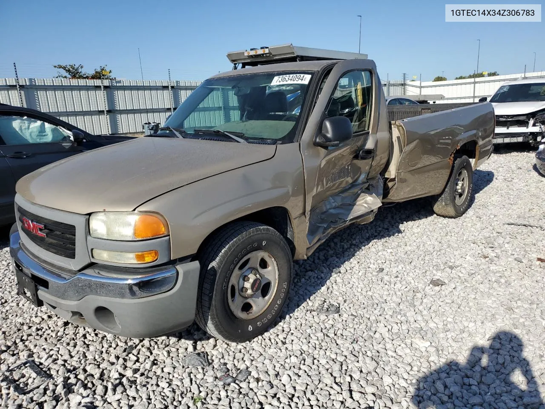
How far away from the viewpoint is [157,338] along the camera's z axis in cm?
303

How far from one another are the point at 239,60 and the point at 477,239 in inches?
140

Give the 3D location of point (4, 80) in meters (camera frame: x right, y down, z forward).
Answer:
(-9.47, -4.38, 14.14)

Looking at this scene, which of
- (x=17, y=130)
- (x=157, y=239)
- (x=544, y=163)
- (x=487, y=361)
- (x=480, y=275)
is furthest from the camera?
(x=544, y=163)

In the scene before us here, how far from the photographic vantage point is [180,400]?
2438 mm

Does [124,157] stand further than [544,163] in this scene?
No

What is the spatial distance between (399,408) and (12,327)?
295cm

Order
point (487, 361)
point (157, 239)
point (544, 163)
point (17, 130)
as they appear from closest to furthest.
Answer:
point (157, 239) → point (487, 361) → point (17, 130) → point (544, 163)

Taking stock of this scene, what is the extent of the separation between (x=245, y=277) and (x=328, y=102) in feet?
5.44

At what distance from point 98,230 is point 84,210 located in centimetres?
14

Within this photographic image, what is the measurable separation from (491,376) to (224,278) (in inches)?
71.7

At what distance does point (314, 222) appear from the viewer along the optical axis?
3.50 metres

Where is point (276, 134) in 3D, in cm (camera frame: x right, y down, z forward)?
(4, -56, 321)

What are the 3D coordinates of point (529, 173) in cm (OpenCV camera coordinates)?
(527, -63, 817)

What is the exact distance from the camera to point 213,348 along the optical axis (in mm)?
2916

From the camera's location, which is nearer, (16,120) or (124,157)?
(124,157)

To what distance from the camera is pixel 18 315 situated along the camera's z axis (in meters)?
3.37

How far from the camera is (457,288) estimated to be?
12.1 feet

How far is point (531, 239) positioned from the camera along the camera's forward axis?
15.5 feet

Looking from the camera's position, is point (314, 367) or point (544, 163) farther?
point (544, 163)

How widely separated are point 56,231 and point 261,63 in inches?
121

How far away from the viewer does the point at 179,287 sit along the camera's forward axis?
237 centimetres

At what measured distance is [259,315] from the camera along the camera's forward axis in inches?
116
